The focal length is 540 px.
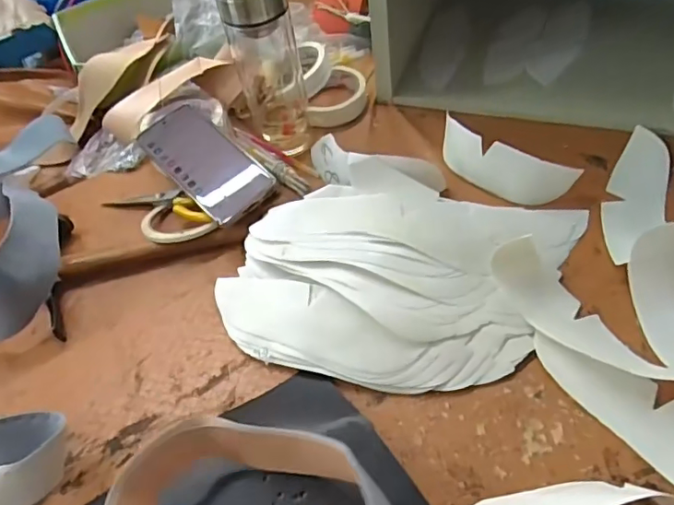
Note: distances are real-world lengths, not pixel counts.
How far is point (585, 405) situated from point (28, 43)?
82.8cm

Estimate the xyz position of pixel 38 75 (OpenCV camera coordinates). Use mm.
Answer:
(-425, -253, 777)

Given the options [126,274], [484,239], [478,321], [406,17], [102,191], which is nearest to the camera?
[478,321]

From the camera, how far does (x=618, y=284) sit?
0.468 metres

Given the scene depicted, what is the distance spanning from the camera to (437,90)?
0.672 m

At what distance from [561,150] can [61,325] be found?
54.1 cm

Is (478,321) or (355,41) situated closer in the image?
(478,321)

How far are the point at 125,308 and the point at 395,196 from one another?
0.285 m

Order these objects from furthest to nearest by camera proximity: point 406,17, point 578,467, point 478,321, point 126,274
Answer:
point 406,17 → point 126,274 → point 478,321 → point 578,467

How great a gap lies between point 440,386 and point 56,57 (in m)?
0.724

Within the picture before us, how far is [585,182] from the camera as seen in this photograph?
21.88 inches

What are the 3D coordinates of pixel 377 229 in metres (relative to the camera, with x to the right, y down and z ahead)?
(0.037, -0.021, 0.483)

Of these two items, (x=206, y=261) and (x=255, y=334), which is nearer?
(x=255, y=334)

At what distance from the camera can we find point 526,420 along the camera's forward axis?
40.9 centimetres

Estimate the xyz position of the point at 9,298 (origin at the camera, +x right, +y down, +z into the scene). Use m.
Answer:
(-0.289, 0.040, 0.482)

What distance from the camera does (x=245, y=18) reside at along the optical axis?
20.44 inches

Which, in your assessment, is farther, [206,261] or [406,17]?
[406,17]

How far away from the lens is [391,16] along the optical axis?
0.740 m

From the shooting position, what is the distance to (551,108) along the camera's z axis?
0.632 meters

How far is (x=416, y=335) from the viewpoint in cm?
43.4

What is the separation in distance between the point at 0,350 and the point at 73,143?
12.21 inches

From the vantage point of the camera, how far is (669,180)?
1.779 feet

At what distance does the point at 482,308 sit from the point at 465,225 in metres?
0.090
